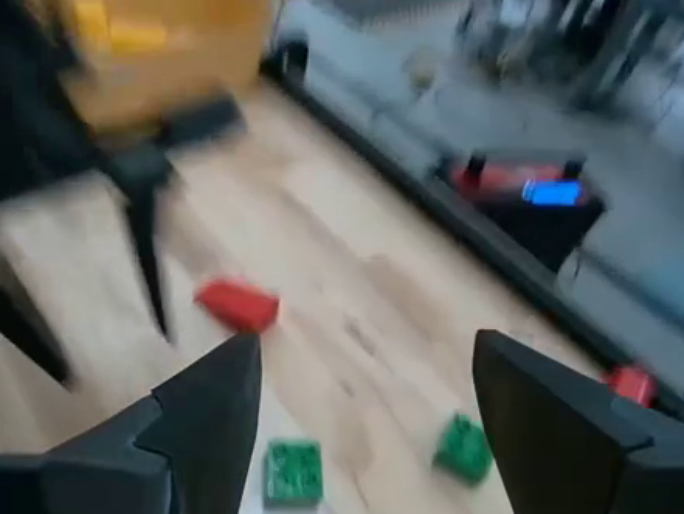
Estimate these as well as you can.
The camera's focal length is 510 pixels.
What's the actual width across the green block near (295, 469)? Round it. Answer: 3 cm.
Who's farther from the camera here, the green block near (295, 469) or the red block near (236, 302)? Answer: The red block.
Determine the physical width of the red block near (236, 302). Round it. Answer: 3 cm.
